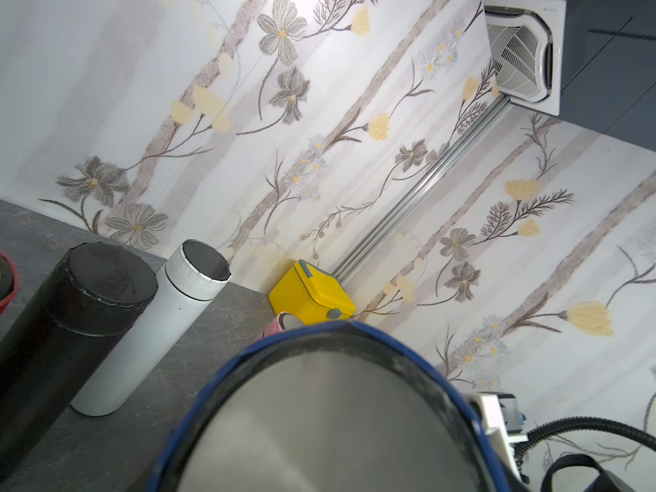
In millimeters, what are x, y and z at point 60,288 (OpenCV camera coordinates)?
(-175, 26, 182)

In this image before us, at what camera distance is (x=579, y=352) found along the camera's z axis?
1.917 ft

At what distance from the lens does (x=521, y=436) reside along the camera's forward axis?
0.247 m

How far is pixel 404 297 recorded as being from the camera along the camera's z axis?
853 millimetres

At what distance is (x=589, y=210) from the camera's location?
654 millimetres

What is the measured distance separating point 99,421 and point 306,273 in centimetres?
52.1

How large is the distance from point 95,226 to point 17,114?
19.9 centimetres

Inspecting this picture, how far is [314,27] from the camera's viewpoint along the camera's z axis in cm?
54.3

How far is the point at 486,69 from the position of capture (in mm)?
810

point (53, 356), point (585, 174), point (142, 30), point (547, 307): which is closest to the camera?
point (53, 356)

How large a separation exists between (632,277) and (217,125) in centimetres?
91.9

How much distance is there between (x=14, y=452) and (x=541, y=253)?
920 millimetres

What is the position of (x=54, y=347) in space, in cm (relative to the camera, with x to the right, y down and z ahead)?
(-18.7, 6.5, 19.1)

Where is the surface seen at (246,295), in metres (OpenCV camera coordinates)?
(-0.224, 0.129, 0.764)

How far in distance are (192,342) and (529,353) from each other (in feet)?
2.388

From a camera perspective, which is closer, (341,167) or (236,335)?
(236,335)

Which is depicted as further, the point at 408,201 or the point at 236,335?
the point at 408,201

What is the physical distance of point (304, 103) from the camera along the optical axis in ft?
2.031

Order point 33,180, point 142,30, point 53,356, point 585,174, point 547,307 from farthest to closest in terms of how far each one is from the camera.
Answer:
point 585,174
point 547,307
point 33,180
point 142,30
point 53,356

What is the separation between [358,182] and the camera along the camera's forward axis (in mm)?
828

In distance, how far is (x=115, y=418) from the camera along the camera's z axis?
1.113 ft

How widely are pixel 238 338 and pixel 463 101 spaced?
895 millimetres

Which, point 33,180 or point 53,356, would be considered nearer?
point 53,356
